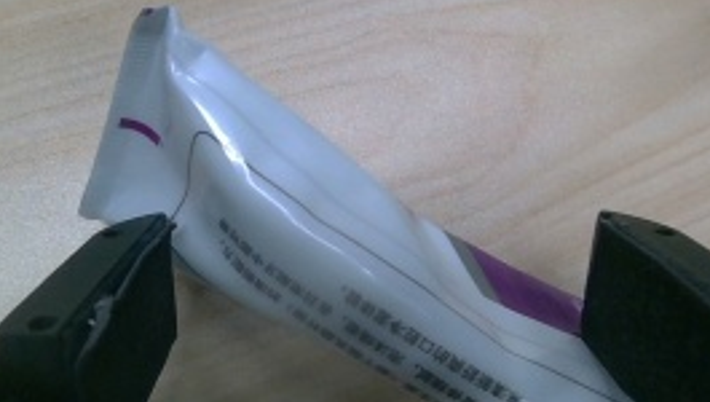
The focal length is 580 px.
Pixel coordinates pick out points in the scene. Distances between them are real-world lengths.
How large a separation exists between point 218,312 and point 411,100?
0.059m

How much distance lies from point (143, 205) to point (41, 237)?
3.4 centimetres

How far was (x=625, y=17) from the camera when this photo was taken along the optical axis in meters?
0.138

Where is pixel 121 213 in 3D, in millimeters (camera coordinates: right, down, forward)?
(-37, 2, 90)

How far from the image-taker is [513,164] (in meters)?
0.128

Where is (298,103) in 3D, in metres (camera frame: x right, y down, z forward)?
(-0.012, -0.020, 0.121)

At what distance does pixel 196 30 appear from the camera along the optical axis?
0.391 ft

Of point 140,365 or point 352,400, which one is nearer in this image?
point 140,365

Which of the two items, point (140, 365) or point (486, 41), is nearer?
point (140, 365)

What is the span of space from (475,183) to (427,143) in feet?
0.044

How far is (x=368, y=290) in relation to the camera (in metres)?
0.080

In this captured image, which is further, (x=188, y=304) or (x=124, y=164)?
(x=188, y=304)

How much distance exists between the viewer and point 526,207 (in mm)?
127

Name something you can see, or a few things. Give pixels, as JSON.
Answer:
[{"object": "white tube", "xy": [320, 239]}]

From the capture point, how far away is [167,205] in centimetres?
8.8

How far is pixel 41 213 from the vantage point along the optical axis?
0.356ft

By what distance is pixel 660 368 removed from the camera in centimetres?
8.0

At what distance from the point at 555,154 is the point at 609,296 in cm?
4.7
